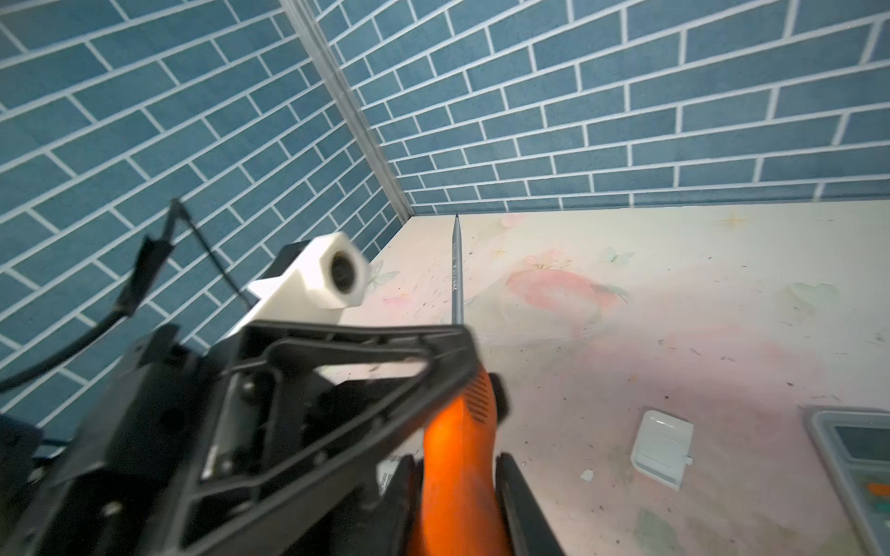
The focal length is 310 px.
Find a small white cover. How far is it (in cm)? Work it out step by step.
Pixel: (659, 456)
Edges: (653, 478), (675, 417)
Span in pixels = sqrt((675 - 653)**2 + (478 - 417)**2) = 65 px
Physical span ~ 5.4 cm
Distance = focal length * physical span / span in pixels = 310 * 5.4 / 65 = 25.8 cm
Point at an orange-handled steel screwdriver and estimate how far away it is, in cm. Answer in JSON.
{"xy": [459, 526], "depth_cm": 6.3}
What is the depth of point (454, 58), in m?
0.539
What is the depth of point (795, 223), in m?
0.383
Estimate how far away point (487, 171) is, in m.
0.667
